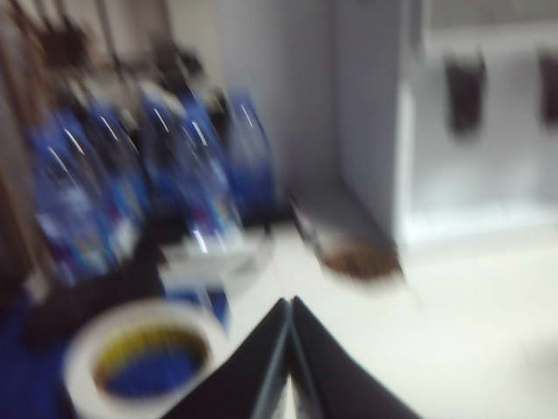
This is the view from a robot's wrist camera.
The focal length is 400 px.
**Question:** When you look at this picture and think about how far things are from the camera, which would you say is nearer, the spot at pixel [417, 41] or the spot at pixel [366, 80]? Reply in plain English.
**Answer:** Looking at the spot at pixel [417, 41] and the spot at pixel [366, 80], the camera sits closer to the spot at pixel [417, 41].

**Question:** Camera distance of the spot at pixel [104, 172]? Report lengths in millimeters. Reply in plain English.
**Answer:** The spot at pixel [104, 172] sits 561 millimetres from the camera.

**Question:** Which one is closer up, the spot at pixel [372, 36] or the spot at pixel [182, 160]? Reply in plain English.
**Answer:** Between the spot at pixel [372, 36] and the spot at pixel [182, 160], the one more in the foreground is the spot at pixel [372, 36].

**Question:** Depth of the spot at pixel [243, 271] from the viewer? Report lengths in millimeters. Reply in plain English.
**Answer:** The range from the camera to the spot at pixel [243, 271] is 491 millimetres.

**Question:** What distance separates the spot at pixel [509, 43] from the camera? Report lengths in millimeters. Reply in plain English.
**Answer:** The camera sees the spot at pixel [509, 43] at a depth of 365 millimetres.

